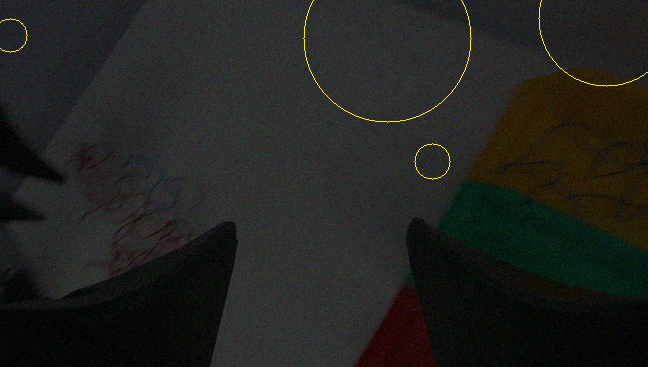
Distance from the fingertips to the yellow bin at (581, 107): 0.315 m.
